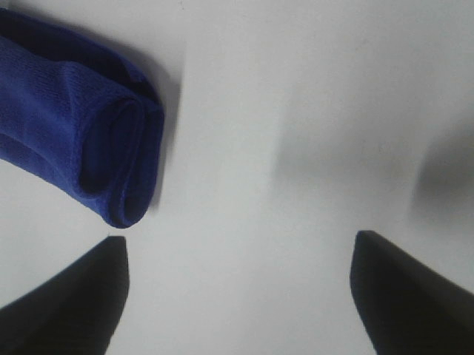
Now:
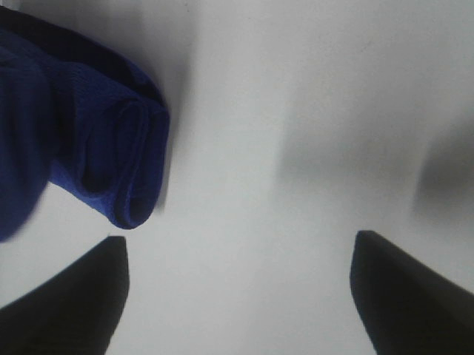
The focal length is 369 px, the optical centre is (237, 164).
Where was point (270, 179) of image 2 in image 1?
[266, 178]
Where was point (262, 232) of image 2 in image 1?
[258, 232]
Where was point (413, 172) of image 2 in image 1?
[409, 171]
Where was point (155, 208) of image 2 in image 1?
[150, 207]
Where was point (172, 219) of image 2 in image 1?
[168, 219]
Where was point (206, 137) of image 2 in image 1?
[201, 136]
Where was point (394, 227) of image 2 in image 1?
[390, 226]
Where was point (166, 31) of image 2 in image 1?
[160, 30]
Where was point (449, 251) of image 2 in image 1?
[445, 250]
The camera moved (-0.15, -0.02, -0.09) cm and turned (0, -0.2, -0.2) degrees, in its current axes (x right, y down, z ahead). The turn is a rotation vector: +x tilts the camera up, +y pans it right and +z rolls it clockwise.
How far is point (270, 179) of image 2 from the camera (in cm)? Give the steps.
In image 1: (266, 178)
Lens distortion: small
With the camera's turn undone = (266, 178) rotated by (0, 0.2, 0.2) degrees = (267, 178)
Shift in x = 267 - 270 = -3 px, too small to triangulate
Depth by eye: about 17.7 cm
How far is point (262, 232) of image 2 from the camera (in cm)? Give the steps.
In image 1: (258, 232)
Lens distortion: small
With the camera's turn undone = (258, 232) rotated by (0, 0.2, 0.2) degrees = (259, 232)
Shift in x = 259 - 262 = -3 px, too small to triangulate
Depth by eye: about 18.9 cm
